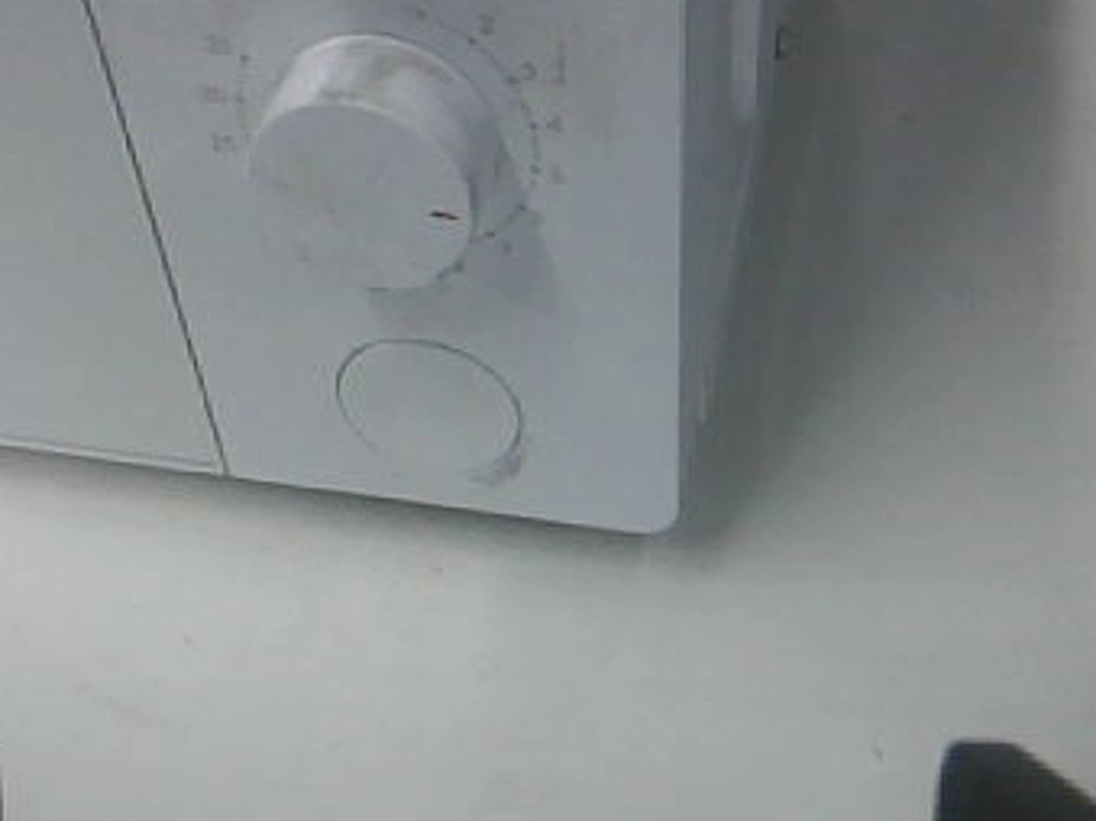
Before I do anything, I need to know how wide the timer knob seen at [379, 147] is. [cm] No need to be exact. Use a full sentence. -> The span of the timer knob seen at [379, 147] from edge to edge is 4 centimeters.
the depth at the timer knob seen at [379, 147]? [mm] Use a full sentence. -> The distance between the lens and the timer knob seen at [379, 147] is 238 millimeters.
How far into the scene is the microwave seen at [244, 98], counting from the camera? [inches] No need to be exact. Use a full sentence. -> Measured from the camera, the microwave seen at [244, 98] is 10 inches away.
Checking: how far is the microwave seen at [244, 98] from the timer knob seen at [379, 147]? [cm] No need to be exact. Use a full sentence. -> The microwave seen at [244, 98] and the timer knob seen at [379, 147] are 3 centimeters apart.
